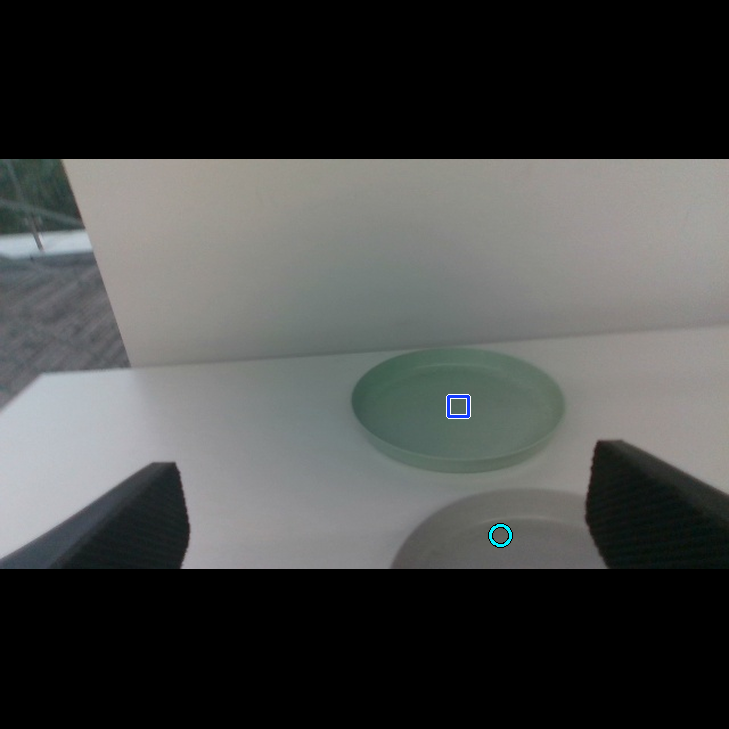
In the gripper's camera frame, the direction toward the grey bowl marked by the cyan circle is down.
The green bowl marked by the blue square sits 49 cm from the camera.
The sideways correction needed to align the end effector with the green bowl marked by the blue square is 9 cm to the right.
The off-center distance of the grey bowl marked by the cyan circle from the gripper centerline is 9 cm to the right.
